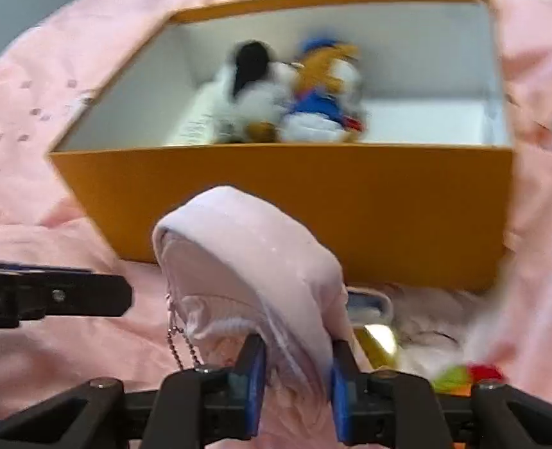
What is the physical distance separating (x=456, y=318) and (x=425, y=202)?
0.095 metres

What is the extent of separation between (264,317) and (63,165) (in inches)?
9.19

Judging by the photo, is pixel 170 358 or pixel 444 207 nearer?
pixel 444 207

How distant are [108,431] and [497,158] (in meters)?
0.187

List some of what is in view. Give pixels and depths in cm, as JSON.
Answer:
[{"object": "soft pale pink fabric pouch", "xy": [253, 263], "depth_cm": 11.4}, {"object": "orange cardboard box", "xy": [307, 209], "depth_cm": 25.1}]

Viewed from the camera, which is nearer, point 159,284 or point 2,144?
point 159,284

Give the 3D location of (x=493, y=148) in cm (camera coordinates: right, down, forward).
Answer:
(9.5, -3.4, 19.1)

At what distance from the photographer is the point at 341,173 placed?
226 millimetres

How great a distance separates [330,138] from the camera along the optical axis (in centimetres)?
33.5

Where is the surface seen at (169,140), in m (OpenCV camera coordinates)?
(-0.098, -0.077, 0.425)

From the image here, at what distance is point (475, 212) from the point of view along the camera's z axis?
0.219m

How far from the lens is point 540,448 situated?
0.058 meters

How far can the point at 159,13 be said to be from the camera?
1.857 ft

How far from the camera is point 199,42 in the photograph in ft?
1.406

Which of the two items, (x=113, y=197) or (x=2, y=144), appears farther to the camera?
(x=2, y=144)

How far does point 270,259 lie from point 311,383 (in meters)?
0.035

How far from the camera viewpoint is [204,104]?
0.439 metres

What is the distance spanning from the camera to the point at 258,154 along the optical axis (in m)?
0.232
